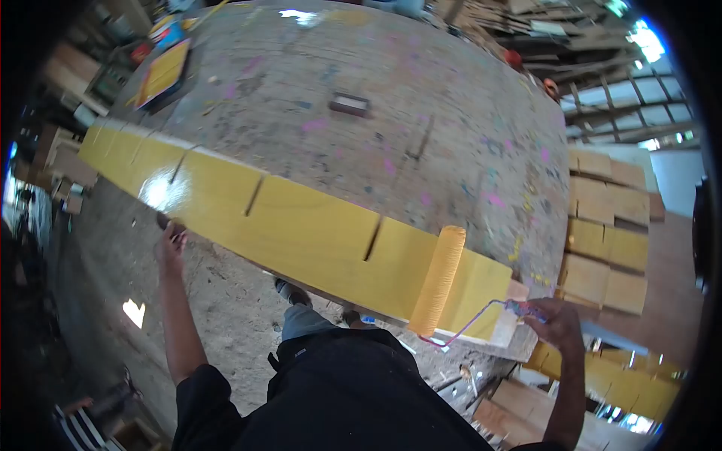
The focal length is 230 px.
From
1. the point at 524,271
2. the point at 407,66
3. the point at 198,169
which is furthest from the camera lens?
the point at 407,66

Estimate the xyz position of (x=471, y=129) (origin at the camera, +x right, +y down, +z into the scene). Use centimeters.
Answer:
(37.2, -34.5, 63.5)

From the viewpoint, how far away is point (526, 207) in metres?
0.618

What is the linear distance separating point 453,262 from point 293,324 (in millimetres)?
511

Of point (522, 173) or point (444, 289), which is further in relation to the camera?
point (522, 173)

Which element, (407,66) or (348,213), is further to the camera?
(407,66)

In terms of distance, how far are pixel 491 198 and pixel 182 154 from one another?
36.58 inches

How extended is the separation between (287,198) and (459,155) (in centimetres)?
50.5

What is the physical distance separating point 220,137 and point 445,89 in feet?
2.510

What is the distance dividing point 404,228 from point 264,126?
19.57 inches

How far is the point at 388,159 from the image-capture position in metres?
0.607

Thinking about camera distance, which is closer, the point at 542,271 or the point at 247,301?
the point at 542,271

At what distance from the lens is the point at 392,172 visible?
604 mm

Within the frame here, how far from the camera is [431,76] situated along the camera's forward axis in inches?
25.88

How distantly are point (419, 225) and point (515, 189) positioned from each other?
0.384 m

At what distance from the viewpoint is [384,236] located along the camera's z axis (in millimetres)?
499

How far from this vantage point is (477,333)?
0.491 metres

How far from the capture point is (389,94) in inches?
24.82

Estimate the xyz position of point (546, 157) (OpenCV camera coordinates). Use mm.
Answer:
(735, -301, 642)

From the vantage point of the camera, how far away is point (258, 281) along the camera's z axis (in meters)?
1.355

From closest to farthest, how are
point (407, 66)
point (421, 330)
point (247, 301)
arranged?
point (421, 330) → point (407, 66) → point (247, 301)

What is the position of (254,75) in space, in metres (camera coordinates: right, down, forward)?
(-0.373, -0.575, 0.628)

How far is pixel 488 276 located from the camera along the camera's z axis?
0.498m
